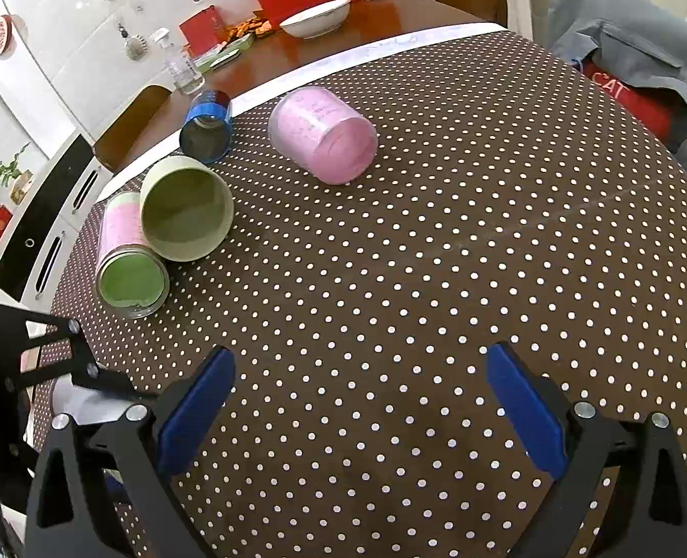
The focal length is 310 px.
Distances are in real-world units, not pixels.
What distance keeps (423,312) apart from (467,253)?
0.145ft

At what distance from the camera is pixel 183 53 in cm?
57.9

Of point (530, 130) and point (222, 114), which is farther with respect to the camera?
point (222, 114)

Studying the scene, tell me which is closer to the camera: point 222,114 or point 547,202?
point 547,202

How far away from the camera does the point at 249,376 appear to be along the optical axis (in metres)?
0.18

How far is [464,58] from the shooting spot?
0.29 metres

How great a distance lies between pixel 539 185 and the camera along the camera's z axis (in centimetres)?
17.3

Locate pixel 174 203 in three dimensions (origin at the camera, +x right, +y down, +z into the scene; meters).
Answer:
(-0.170, -0.072, 0.275)

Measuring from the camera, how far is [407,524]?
11.2 centimetres

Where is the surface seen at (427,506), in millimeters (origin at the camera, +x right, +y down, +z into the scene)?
(37, 107, 114)

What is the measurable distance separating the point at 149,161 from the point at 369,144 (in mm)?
465

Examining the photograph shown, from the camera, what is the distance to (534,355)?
0.427 feet

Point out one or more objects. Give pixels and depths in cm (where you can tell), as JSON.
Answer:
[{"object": "blue cup", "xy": [207, 125], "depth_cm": 30.0}, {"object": "pink cup", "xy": [323, 140], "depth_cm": 19.4}, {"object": "pale green cup", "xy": [186, 209], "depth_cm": 27.6}, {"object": "grey jacket", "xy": [664, 82]}, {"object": "white cup", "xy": [87, 404]}, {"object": "brown dotted tablecloth", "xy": [461, 259], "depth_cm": 17.1}]

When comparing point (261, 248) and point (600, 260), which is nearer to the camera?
point (600, 260)

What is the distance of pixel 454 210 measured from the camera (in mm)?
188

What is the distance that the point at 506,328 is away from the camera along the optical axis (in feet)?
0.47

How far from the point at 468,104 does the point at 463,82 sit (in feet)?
0.17

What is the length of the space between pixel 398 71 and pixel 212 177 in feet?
0.83
